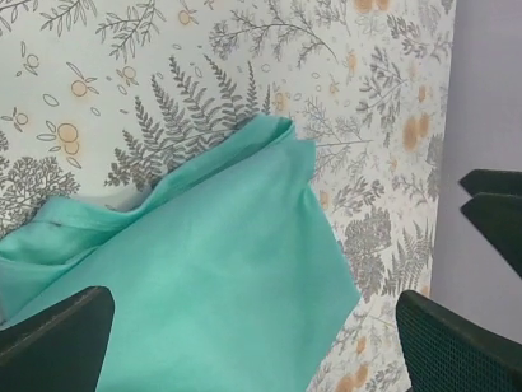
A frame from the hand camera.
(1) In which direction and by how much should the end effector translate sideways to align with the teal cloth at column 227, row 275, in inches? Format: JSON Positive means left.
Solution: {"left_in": 0.6}
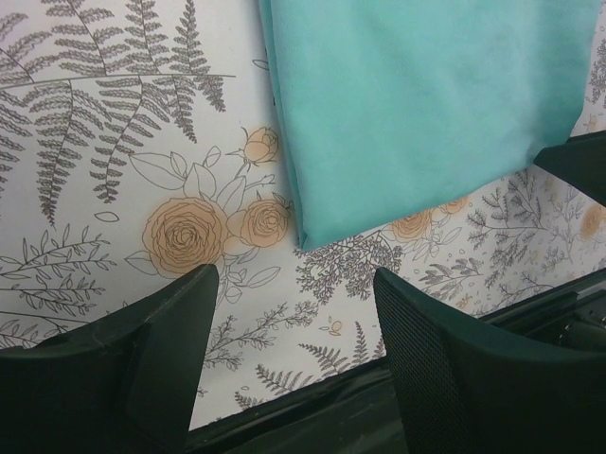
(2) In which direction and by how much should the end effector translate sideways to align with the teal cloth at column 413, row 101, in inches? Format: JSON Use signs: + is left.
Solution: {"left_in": -2.5}
